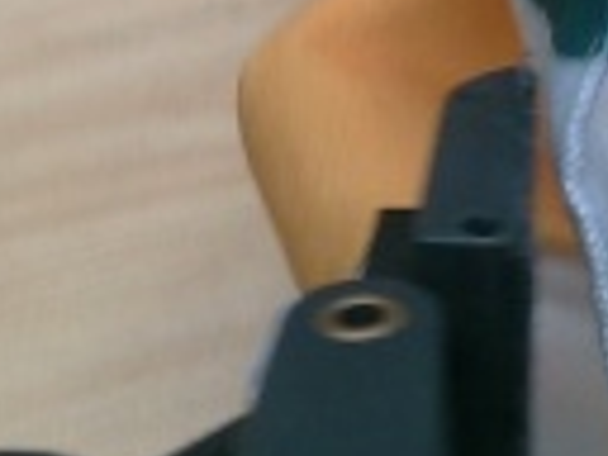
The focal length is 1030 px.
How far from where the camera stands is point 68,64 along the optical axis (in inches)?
9.84

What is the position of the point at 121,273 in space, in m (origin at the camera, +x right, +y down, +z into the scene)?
(-0.035, 0.008, 0.221)

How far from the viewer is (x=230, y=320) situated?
0.210m

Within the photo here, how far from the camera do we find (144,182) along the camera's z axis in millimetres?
230

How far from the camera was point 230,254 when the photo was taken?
0.217 metres

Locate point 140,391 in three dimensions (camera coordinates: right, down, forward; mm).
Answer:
(-29, 30, 208)

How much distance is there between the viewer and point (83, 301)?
0.722ft

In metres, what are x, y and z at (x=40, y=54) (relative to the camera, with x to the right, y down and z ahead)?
(-0.059, -0.041, 0.253)

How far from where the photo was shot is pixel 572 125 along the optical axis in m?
0.103

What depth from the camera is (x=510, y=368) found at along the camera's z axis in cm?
7.8

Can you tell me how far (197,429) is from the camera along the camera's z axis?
0.663 feet

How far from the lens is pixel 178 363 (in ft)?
0.686
